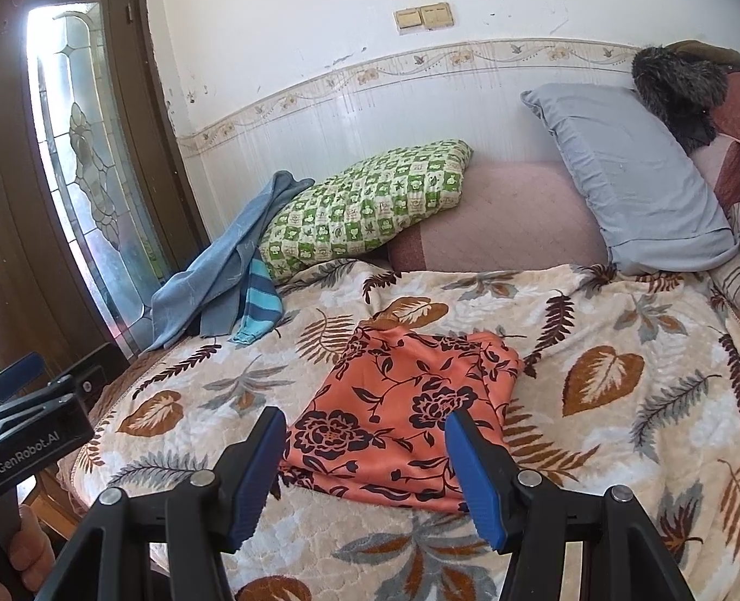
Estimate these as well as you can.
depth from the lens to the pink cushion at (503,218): 70.7 centimetres
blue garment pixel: (226,267)
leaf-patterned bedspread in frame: 1
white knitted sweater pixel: not in view
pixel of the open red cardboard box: can't see any open red cardboard box
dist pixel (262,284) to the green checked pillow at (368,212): 29.3 centimetres
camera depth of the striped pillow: striped pillow not found
